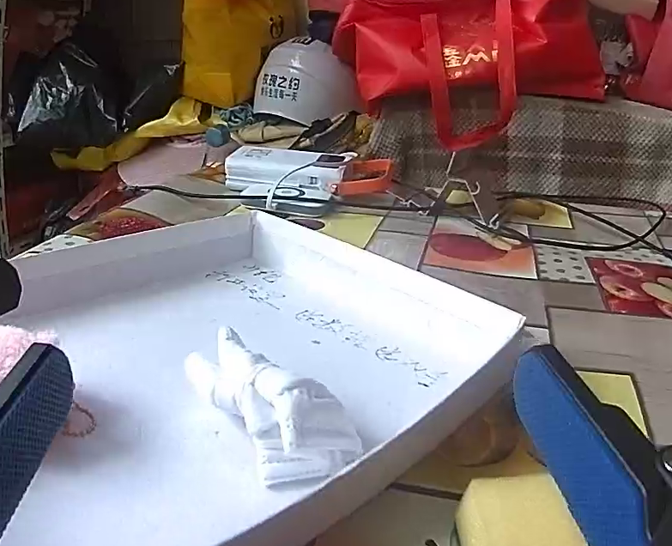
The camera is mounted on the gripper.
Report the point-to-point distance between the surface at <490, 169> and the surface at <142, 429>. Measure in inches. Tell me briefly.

Around 25.1 inches.

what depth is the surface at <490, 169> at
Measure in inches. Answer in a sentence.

That's 29.2 inches.

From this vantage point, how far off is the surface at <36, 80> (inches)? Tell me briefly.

Depth: 34.9 inches.

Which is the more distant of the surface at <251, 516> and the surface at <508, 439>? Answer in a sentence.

The surface at <508, 439> is farther.

